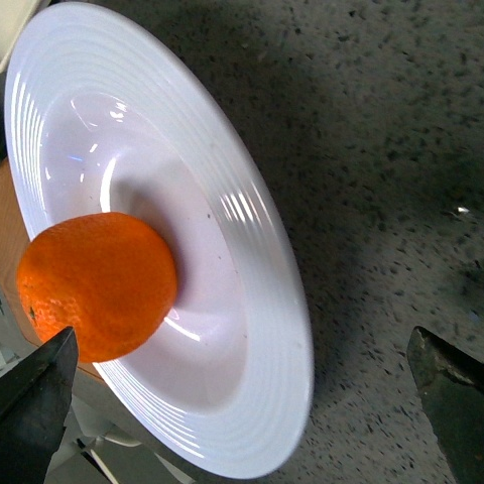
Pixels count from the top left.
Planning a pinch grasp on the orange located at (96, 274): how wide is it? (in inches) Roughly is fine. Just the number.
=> 3
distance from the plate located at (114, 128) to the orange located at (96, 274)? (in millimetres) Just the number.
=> 65
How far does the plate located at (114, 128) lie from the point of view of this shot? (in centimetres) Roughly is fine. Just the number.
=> 18
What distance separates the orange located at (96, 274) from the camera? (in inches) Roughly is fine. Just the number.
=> 7
